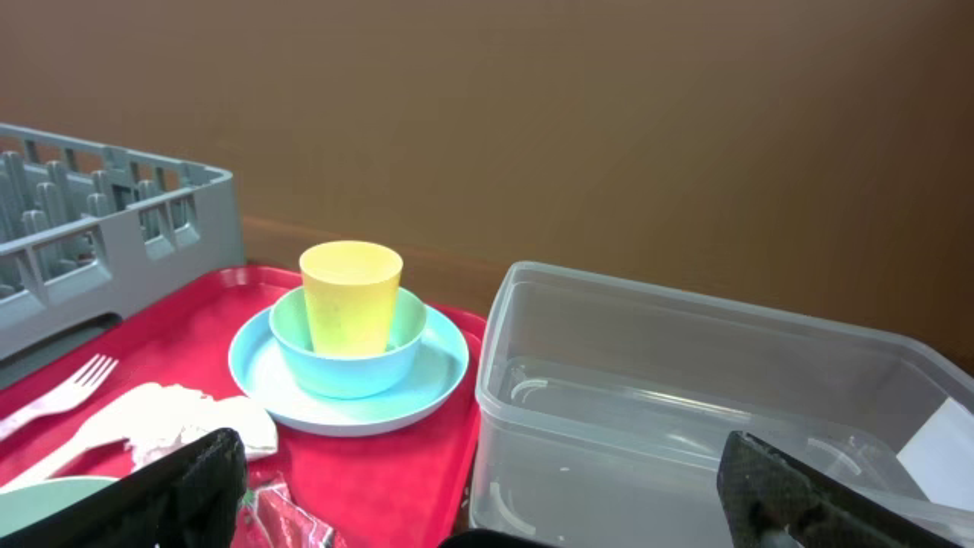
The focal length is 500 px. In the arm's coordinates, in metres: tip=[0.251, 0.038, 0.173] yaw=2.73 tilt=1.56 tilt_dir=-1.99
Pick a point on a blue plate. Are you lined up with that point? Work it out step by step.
Blue plate: pixel (370, 416)
Going straight down, the gripper lands: below the picture
Error right in the picture ≈ -0.054 m
Error up in the picture ≈ 0.197 m
Picture right, in the arm's axes = (cos(yaw), sin(yaw)) = (cos(2.73), sin(2.73)) = (-0.916, 0.400)
Picture up, in the arm's axes = (-sin(yaw), cos(yaw)) = (-0.400, -0.916)
Move = error right × picture right + error up × picture up = -0.054 × (-0.916, 0.400) + 0.197 × (-0.400, -0.916) = (-0.029, -0.202) m
Target = tip + move = (0.251, 0.038) + (-0.029, -0.202) = (0.222, -0.164) m
Length of the move = √((-0.029)² + (-0.202)²) = 0.204 m
Lined up (within 0.02 m)? 0.204 ≥ 0.02, so no
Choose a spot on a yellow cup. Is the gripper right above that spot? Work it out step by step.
Yellow cup: pixel (350, 268)
Going straight down, the gripper lands: below the picture
Error right in the picture ≈ -0.088 m
Error up in the picture ≈ 0.268 m
Picture right, in the arm's axes = (cos(yaw), sin(yaw)) = (cos(2.73), sin(2.73)) = (-0.916, 0.400)
Picture up, in the arm's axes = (-sin(yaw), cos(yaw)) = (-0.400, -0.916)
Move = error right × picture right + error up × picture up = -0.088 × (-0.916, 0.400) + 0.268 × (-0.400, -0.916) = (-0.027, -0.281) m
Target = tip + move = (0.251, 0.038) + (-0.027, -0.281) = (0.224, -0.243) m
Length of the move = √((-0.027)² + (-0.281)²) = 0.282 m
Lined up (within 0.02 m)? 0.282 ≥ 0.02, so no
